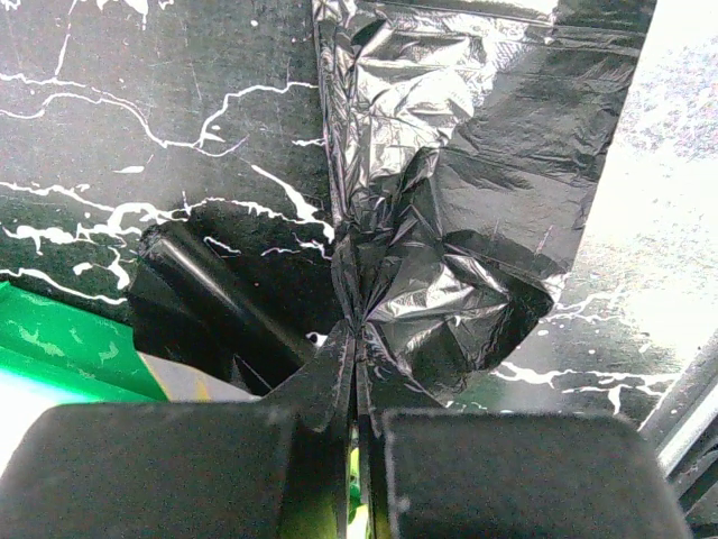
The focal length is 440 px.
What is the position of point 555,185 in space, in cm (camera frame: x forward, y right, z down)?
(18.5, 8.3, -3.7)

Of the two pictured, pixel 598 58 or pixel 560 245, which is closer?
pixel 598 58

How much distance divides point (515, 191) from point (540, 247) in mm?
28

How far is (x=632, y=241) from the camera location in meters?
0.20

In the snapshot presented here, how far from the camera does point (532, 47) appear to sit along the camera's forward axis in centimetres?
16.0

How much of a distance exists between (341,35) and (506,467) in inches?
6.52

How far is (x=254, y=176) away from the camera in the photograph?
195 mm

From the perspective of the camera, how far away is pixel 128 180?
7.89 inches

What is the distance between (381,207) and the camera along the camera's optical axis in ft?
0.62

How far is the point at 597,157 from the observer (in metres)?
0.18

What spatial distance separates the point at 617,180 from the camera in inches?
7.21

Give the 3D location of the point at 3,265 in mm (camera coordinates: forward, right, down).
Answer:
(232, -191, -4)

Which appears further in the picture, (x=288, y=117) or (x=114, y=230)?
(x=114, y=230)

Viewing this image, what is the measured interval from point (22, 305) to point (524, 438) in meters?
0.27

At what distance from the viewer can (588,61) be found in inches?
6.38

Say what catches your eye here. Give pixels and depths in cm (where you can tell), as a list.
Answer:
- bag (449, 213): 19.0 cm
- film (357, 322)

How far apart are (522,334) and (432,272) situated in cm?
5.8
